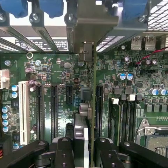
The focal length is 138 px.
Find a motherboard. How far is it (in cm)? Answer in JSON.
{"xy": [55, 70], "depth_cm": 18.9}
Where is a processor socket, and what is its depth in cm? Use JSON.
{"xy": [163, 132], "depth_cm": 19.7}
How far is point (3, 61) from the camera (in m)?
0.187
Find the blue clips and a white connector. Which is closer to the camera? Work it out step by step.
Blue clips: pixel (17, 7), depth ≈ 6.8 cm
White connector: pixel (2, 79), depth ≈ 16.8 cm
Compare the depths: 6.8 < 16.8
Closer to the camera: blue clips
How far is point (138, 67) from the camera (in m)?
0.173
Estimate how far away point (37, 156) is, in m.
0.090
